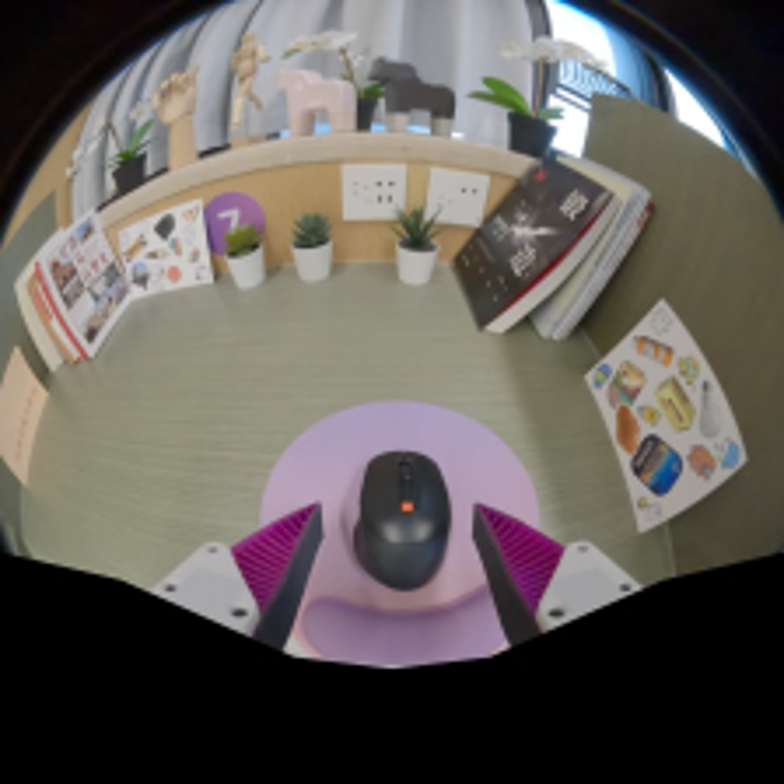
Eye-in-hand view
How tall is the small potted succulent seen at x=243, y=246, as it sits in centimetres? ~9 centimetres.
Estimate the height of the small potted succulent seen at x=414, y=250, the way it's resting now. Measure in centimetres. ~10 centimetres.
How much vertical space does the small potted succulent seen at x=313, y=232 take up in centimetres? ~9 centimetres.
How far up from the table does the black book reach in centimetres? ~21 centimetres.
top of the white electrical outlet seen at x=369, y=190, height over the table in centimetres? ~15 centimetres.
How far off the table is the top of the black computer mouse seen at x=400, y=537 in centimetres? ~5 centimetres.
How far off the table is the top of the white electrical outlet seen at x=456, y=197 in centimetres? ~15 centimetres.
